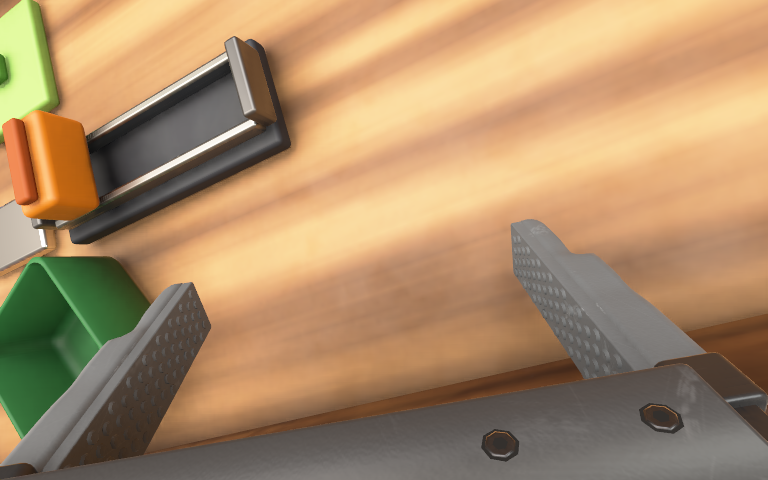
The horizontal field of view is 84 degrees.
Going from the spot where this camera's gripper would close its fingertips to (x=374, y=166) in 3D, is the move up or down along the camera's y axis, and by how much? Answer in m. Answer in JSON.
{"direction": "up", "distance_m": 0.048}

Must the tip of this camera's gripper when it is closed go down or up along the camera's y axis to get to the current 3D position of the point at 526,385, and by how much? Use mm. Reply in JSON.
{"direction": "down", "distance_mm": 37}

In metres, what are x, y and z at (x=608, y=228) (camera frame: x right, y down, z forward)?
(0.089, -0.005, 0.171)

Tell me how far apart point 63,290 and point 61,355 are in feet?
0.283

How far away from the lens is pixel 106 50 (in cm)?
27.6

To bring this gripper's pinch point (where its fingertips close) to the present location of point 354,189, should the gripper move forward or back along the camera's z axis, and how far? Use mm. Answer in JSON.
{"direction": "forward", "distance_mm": 59}

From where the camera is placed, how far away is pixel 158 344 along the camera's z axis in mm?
122

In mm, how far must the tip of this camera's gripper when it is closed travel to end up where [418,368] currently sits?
69

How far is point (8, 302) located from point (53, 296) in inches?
0.87

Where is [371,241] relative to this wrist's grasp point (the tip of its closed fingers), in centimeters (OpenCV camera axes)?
(0.4, -1.2, 5.5)

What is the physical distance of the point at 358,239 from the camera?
0.209 m

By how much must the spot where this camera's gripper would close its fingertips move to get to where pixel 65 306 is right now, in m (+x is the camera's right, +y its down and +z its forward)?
(-0.188, 0.028, 0.115)

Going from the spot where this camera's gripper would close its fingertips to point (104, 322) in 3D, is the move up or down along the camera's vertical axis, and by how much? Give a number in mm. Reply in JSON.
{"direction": "down", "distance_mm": 29}

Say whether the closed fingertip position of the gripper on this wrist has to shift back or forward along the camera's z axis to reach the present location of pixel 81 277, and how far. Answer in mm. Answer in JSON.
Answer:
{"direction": "forward", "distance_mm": 80}

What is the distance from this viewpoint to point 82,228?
0.848 ft

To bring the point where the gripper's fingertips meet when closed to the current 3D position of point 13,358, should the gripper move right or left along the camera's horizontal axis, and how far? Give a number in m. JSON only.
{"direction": "left", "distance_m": 0.209}

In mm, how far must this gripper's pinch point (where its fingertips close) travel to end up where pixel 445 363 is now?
70

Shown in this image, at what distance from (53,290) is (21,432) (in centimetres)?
7.6

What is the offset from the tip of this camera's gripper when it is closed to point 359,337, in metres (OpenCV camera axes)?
(-0.002, 0.034, 0.056)

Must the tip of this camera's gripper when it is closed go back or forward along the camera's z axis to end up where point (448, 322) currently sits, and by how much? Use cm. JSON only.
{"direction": "forward", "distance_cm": 4.0}
